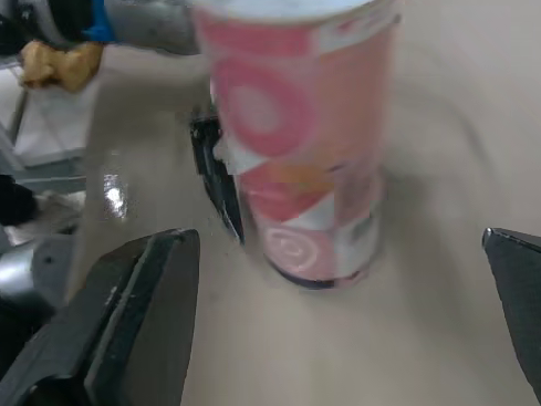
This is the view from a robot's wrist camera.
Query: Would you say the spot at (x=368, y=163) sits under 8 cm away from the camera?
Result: No.
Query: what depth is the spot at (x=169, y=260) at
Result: 7.8 cm.
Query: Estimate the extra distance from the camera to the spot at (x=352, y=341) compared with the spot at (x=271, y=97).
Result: 5.9 cm.
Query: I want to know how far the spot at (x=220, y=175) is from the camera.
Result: 22.9 cm.
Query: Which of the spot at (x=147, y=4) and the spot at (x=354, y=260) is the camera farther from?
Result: The spot at (x=147, y=4).
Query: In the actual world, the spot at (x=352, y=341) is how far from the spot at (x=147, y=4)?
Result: 22.7 cm.
